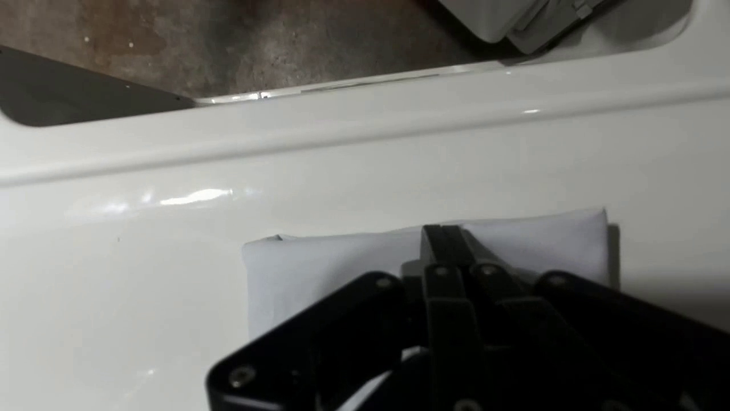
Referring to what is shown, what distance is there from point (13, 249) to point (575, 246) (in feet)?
0.902

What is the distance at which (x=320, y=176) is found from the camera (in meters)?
0.207

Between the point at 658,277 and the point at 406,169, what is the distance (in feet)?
0.437

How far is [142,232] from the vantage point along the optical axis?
0.705ft

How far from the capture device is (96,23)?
1.115m

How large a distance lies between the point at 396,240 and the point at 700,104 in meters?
0.159

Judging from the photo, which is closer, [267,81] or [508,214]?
[508,214]

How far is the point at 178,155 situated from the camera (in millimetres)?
222

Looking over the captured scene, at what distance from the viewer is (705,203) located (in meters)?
0.198

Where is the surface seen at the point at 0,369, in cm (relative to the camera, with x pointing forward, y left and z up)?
(22.8, 20.0, -8.8)

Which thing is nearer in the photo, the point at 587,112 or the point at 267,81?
the point at 587,112

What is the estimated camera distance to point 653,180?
199 mm

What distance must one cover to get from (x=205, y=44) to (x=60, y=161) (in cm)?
99.9

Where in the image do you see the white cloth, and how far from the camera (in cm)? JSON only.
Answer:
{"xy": [319, 262], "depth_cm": 17.2}

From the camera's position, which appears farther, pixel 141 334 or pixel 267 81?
pixel 267 81

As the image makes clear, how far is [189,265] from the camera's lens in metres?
0.215

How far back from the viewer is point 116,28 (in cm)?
111.2

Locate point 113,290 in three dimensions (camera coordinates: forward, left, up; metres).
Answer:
(0.219, 0.133, -0.043)
